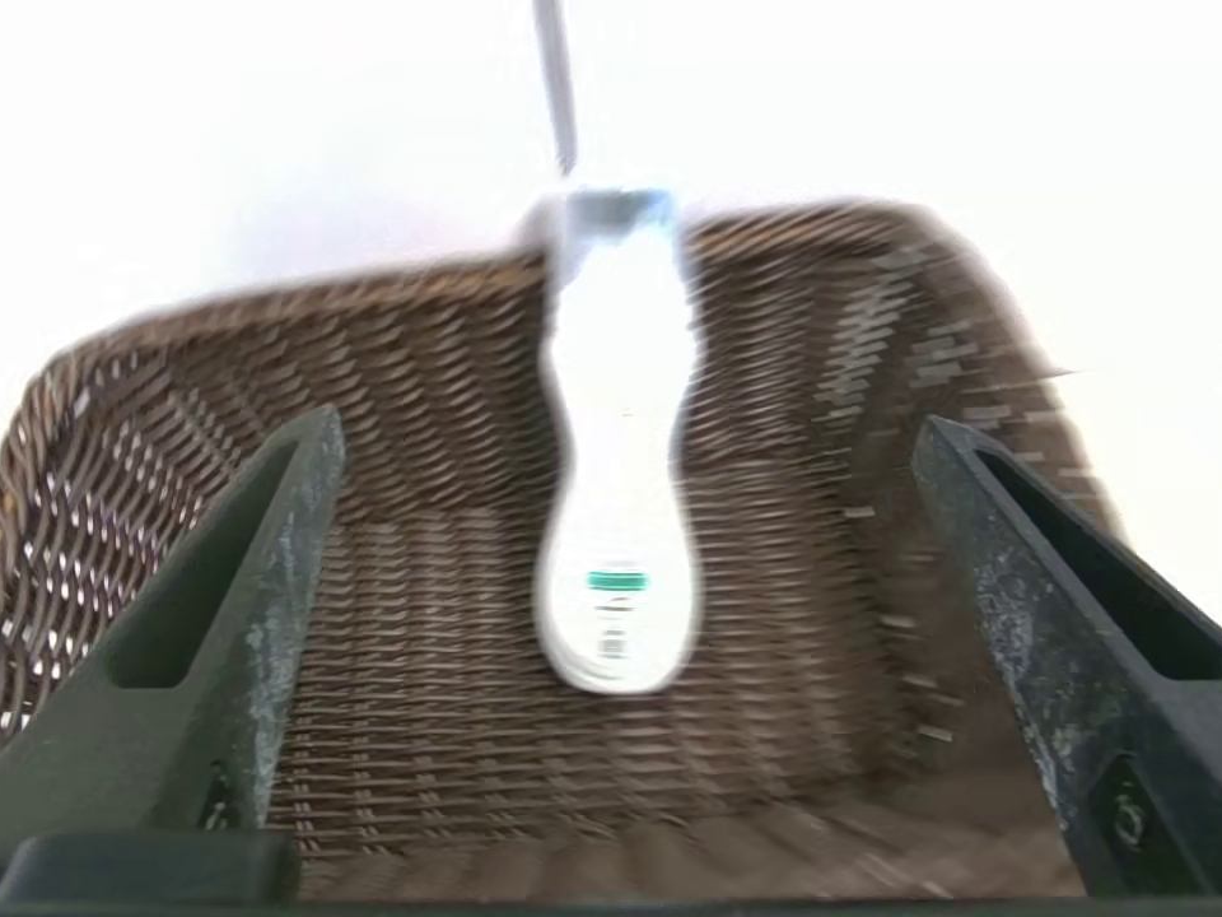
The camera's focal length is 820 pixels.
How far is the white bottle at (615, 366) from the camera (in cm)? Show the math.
Physical size ~ 14.6 cm
Edges: (609, 189), (627, 694)
Size in pixels = sqrt((627 - 609)**2 + (694 - 189)**2) = 505 px
Distance = focal length * physical size / size in pixels = 820 * 14.6 / 505 = 23.7 cm
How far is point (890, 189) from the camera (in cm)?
26.2
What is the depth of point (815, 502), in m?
0.310
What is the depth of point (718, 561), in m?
0.305
